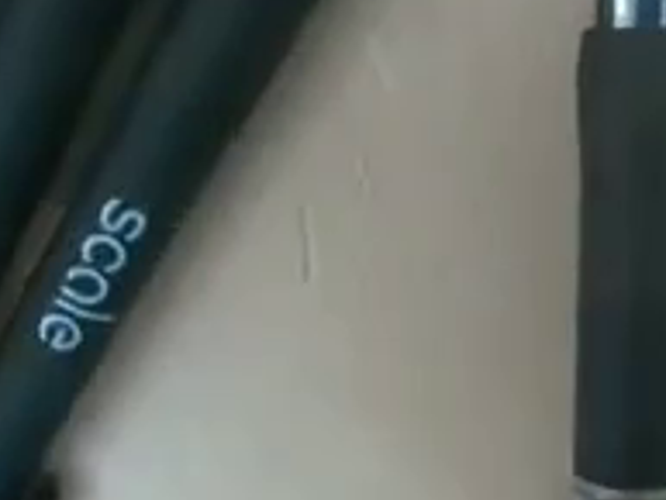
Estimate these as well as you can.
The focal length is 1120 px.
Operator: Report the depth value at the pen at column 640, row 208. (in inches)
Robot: approximately 3.5 inches
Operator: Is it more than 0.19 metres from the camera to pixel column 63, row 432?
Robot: no
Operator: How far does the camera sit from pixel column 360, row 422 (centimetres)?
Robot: approximately 11.2 centimetres
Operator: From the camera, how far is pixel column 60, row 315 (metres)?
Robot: approximately 0.114 metres
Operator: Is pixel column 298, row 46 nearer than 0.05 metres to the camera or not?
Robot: no
